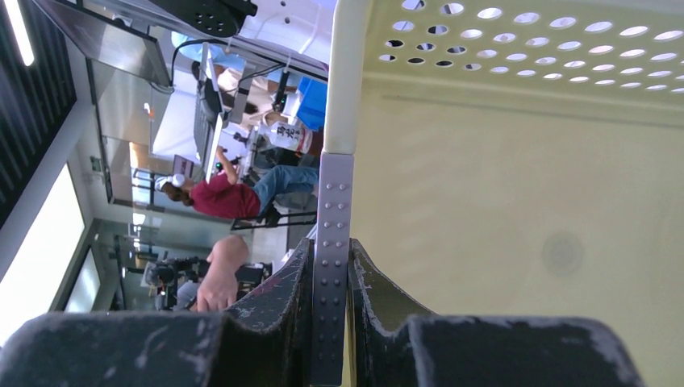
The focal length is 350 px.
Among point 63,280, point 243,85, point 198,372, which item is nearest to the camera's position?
point 198,372

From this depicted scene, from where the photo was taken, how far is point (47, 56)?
154.73 inches

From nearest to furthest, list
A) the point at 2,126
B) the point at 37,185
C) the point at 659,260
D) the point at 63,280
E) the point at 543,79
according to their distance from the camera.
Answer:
1. the point at 543,79
2. the point at 659,260
3. the point at 2,126
4. the point at 37,185
5. the point at 63,280

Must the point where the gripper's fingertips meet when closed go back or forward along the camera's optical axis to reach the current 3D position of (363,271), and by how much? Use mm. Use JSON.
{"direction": "back", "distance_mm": 46}

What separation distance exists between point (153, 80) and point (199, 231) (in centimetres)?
472.3

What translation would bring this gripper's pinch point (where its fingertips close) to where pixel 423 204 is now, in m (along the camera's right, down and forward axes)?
(0.055, -0.015, 0.070)

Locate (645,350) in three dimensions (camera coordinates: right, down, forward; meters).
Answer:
(0.231, 0.117, 0.262)

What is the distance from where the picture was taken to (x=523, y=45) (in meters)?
0.18

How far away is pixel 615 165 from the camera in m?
0.25

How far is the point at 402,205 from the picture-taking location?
213 millimetres

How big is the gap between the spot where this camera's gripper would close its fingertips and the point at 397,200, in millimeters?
74

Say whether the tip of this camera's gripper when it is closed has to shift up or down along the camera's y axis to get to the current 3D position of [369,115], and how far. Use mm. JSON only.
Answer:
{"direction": "up", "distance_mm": 66}

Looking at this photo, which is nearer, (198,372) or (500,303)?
(198,372)

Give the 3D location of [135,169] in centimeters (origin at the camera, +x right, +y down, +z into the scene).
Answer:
(-297.1, -37.6, 496.1)

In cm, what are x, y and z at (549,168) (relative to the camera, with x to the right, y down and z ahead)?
(14.5, -1.9, 24.1)

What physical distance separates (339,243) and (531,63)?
6.67 inches

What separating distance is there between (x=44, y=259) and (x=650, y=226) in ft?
18.61

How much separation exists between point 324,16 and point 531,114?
12.20 inches

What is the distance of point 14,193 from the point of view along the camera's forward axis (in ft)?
12.44

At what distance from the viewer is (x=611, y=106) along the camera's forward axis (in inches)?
9.61

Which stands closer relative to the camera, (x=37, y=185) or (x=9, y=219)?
(x=9, y=219)

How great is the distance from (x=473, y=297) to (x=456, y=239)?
4.0cm

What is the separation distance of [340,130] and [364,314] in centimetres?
6.0

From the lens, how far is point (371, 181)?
20.1 cm

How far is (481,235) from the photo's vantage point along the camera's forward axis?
23.4 cm

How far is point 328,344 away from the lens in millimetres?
113

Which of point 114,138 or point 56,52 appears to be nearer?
point 56,52
